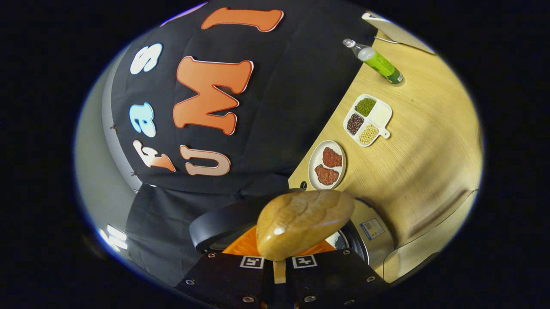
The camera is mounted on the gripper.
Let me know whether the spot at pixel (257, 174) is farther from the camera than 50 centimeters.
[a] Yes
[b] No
a
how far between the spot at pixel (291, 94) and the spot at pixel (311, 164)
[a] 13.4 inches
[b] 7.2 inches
a
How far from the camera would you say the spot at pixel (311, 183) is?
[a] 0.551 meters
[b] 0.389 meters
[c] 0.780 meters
a
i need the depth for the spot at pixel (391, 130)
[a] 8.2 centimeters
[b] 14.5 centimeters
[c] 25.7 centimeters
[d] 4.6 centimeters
c
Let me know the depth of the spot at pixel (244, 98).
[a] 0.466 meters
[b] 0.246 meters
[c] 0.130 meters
a
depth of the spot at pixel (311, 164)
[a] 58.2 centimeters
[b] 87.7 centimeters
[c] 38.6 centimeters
a
